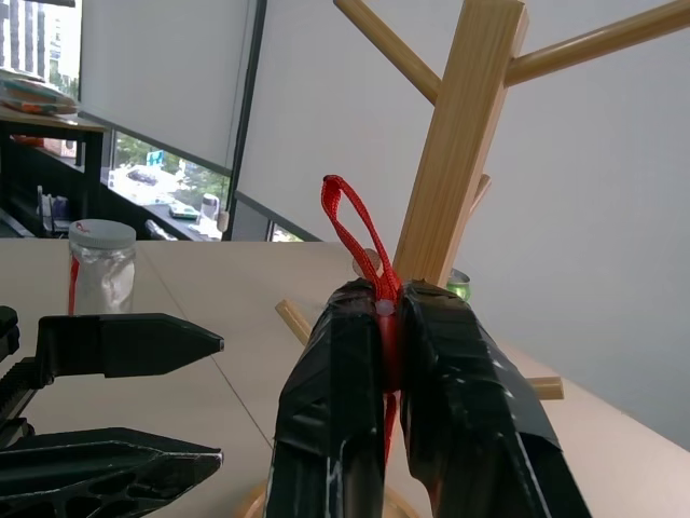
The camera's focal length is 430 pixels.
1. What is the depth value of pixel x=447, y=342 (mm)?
Estimated at 66 mm.
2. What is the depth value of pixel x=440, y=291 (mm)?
Estimated at 82 mm.
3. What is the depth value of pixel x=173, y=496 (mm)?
Estimated at 113 mm.
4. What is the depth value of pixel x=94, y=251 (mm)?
Estimated at 332 mm.
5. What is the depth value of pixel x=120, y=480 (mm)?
Estimated at 103 mm.
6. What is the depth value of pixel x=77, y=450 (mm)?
Estimated at 102 mm.
